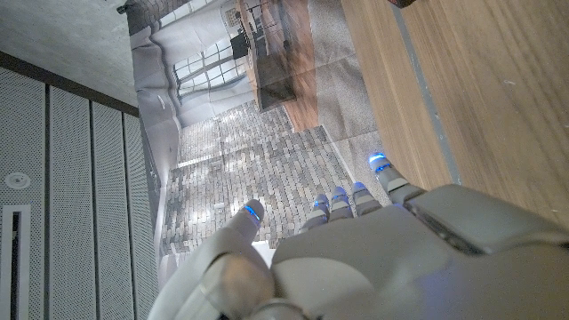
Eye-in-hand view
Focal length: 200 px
distance from the spot at (131, 141) to the spot at (198, 79), in centimeters? Digits only. 120
distance from the spot at (508, 143) to the spot at (102, 44), in centimeters? Digits only. 160
distance from the spot at (444, 16) to the spot at (423, 85), in centimeters? Digits only. 7
Determine whether the spot at (444, 16) is positioned at a distance of less than 7.2 cm from the camera. Answer yes or no. No
am i right that the spot at (505, 123) is further from camera than the spot at (198, 79)
Answer yes or no. No
Depth estimate for the spot at (423, 85), please. [centimeters] Digits only. 24
How far off is the spot at (131, 141) from whoever took this picture, in centimeters? Digits only. 153
How far into the scene is the spot at (508, 143), counting from the camera, in centimeters? Digits only. 14
